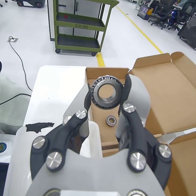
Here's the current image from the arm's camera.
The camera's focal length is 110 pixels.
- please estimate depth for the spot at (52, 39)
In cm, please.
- Somewhere near 162.9 centimetres.
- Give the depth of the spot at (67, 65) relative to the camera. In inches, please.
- 54.6 inches from the camera.
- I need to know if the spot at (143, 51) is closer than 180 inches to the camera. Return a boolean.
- True
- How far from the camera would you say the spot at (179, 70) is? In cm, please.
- Roughly 45.6 centimetres.
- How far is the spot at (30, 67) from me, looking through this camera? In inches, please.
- 50.0 inches or so.
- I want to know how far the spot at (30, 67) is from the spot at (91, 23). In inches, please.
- It comes to 35.4 inches.
